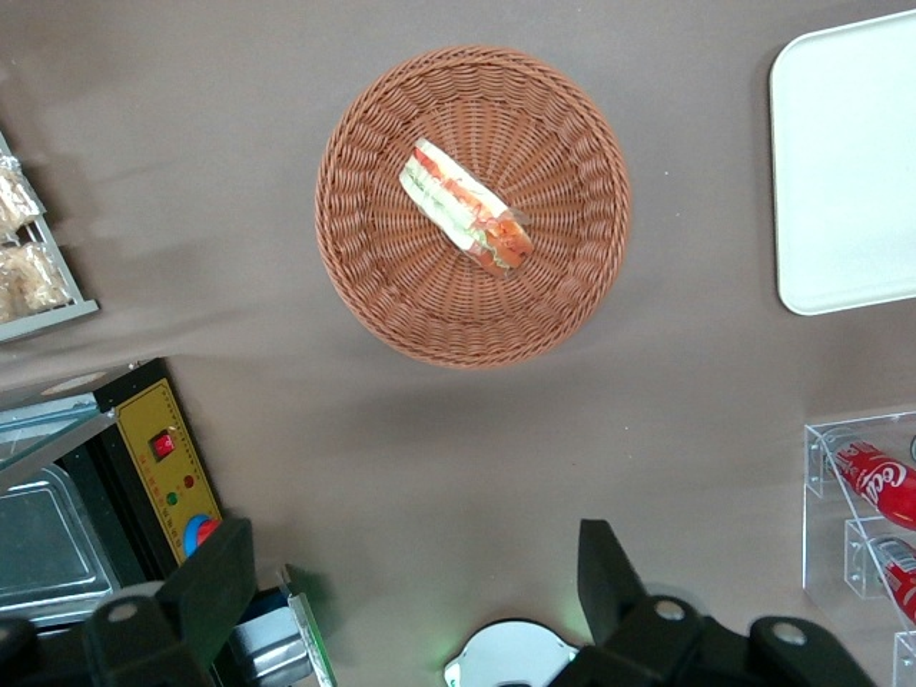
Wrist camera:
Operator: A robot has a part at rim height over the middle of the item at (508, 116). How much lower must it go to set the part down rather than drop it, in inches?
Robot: 1.9
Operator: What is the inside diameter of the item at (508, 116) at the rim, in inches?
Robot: 10.8
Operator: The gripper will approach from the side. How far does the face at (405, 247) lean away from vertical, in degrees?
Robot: 89
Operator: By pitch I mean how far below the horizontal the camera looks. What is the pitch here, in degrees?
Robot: 74
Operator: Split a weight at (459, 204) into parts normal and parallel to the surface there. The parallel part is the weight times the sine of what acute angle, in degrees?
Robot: 49
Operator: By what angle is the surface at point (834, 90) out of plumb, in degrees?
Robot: 90
